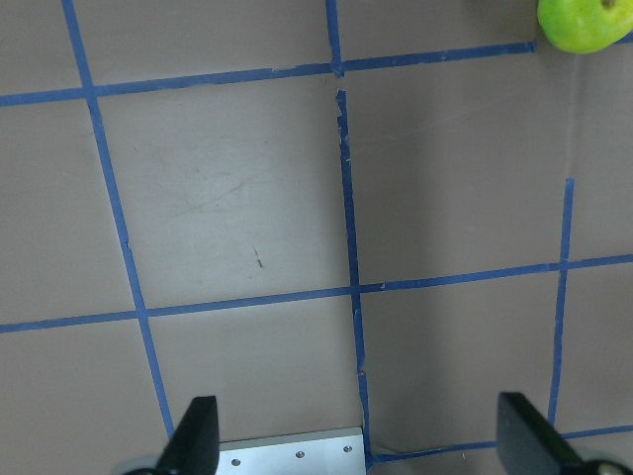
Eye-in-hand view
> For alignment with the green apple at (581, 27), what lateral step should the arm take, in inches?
Right 8.2 inches
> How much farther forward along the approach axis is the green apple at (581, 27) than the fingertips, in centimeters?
Approx. 25.3 centimeters
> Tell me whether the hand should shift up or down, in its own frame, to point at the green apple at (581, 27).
Up
